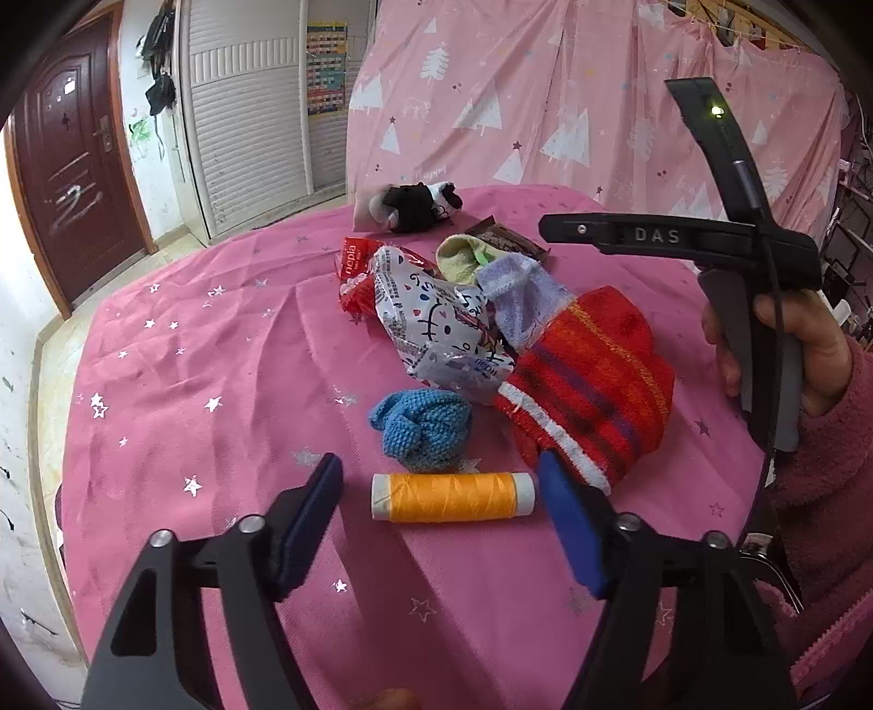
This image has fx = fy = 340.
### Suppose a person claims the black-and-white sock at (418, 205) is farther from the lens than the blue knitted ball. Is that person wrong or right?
right

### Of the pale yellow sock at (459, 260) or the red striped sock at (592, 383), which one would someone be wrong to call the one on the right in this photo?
the pale yellow sock

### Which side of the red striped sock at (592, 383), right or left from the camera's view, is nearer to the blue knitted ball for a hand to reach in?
left

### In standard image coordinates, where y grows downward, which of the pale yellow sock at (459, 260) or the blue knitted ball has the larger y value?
the blue knitted ball

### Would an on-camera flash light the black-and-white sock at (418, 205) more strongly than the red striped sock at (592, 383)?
no

